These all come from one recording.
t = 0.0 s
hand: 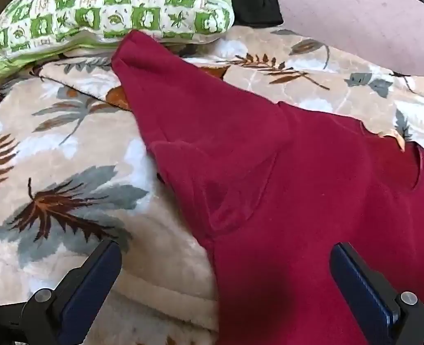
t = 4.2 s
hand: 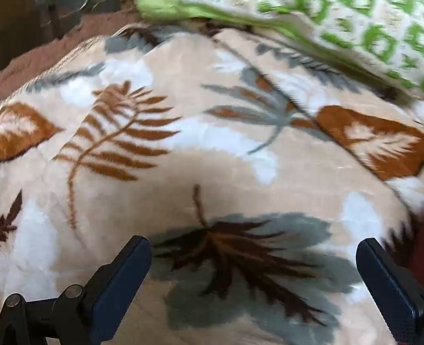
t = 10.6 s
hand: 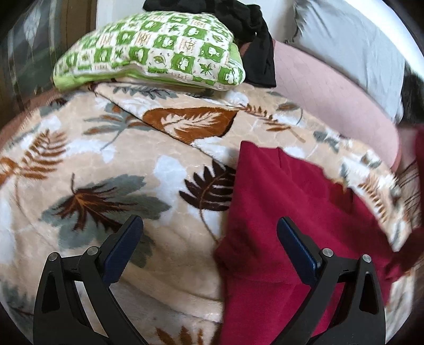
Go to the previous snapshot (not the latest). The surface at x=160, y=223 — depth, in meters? about 0.177 m
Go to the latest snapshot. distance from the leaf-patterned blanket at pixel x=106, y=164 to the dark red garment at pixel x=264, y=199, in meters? about 0.203 m
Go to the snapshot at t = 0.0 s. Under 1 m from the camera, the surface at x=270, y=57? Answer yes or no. yes
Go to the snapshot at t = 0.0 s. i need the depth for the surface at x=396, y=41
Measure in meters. about 0.353 m
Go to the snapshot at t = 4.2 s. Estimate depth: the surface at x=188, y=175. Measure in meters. about 0.205 m
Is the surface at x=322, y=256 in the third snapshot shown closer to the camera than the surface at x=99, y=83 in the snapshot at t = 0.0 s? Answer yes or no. yes
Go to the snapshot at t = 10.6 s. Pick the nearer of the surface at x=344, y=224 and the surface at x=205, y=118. the surface at x=344, y=224
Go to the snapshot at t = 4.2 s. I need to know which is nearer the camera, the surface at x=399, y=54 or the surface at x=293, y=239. the surface at x=293, y=239
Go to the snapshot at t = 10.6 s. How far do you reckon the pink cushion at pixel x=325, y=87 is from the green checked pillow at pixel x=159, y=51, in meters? about 0.437 m
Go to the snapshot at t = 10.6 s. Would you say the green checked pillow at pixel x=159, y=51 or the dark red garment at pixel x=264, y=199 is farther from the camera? the green checked pillow
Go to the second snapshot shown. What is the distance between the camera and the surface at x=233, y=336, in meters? about 0.130 m
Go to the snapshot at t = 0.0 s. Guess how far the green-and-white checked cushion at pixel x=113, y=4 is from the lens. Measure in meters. about 0.295 m
